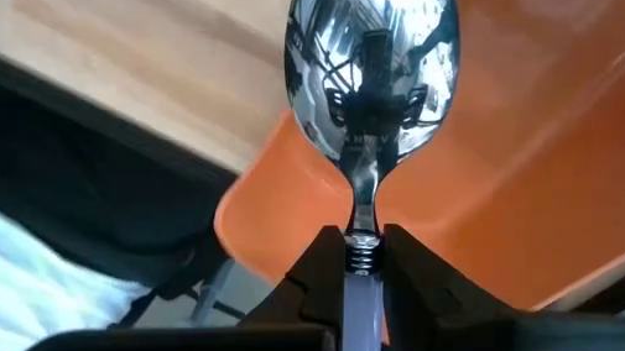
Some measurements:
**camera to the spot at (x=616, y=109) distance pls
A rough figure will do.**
7 inches

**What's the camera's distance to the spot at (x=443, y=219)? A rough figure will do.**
10 inches

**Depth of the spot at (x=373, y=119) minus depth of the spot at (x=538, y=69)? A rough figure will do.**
-4 inches

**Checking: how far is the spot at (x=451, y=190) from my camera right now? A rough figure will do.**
10 inches

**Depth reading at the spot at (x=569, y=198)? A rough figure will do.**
7 inches

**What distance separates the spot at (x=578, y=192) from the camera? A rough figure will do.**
7 inches

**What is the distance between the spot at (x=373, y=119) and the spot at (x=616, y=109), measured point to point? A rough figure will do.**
6 inches

